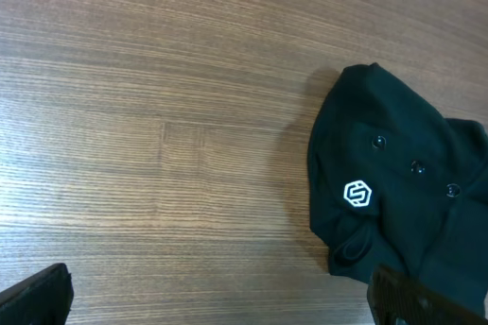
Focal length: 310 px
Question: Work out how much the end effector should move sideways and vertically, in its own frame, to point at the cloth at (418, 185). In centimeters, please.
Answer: right 17.8 centimeters; down 6.1 centimeters

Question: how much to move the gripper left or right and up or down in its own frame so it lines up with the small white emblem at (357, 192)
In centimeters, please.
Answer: right 12.1 centimeters; down 6.5 centimeters

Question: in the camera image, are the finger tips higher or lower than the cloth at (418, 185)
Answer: lower

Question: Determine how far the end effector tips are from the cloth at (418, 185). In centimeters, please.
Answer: approx. 25.5 centimeters

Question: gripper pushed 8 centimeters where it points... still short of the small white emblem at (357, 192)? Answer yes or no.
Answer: yes

